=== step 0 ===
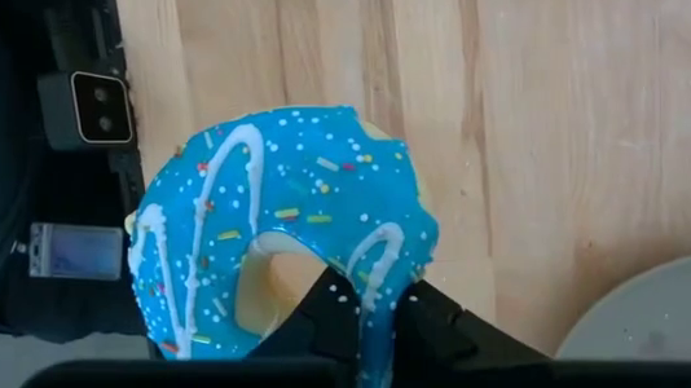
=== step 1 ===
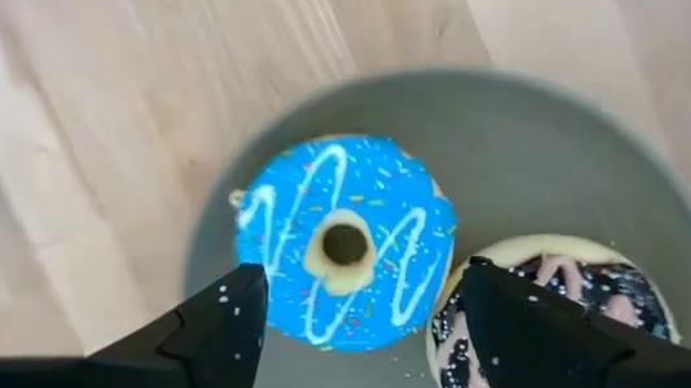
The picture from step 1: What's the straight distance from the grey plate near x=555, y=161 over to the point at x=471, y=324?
3.7 inches
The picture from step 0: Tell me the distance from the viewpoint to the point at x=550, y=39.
9.8 inches
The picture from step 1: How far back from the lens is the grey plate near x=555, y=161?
6.5 inches
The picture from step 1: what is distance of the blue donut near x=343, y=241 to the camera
6.3 inches
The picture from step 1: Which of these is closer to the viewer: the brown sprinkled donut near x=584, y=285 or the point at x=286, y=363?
The brown sprinkled donut near x=584, y=285
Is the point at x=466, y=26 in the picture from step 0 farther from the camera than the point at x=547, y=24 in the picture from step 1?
Yes
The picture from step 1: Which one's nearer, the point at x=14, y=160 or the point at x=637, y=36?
The point at x=637, y=36
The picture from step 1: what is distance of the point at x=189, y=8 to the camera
7.1 inches
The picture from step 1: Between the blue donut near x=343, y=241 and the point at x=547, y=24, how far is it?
4.4 inches
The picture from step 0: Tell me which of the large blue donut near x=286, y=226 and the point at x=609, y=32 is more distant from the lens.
The point at x=609, y=32
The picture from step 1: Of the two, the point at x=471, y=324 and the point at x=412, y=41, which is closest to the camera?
The point at x=471, y=324
